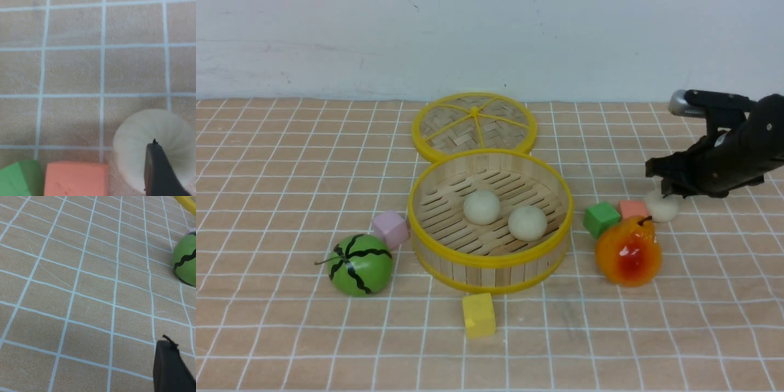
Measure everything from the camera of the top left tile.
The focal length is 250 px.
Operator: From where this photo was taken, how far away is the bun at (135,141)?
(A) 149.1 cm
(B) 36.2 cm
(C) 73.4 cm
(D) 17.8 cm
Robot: (D)
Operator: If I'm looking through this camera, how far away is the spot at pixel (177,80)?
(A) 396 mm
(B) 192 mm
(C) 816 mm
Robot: (B)
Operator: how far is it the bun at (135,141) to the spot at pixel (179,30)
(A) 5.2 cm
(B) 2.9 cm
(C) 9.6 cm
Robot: (C)
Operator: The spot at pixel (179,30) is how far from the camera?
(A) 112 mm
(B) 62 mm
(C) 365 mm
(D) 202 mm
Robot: (D)
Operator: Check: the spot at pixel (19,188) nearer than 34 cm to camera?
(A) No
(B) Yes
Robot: (B)
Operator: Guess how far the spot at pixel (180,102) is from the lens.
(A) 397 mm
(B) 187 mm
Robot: (B)
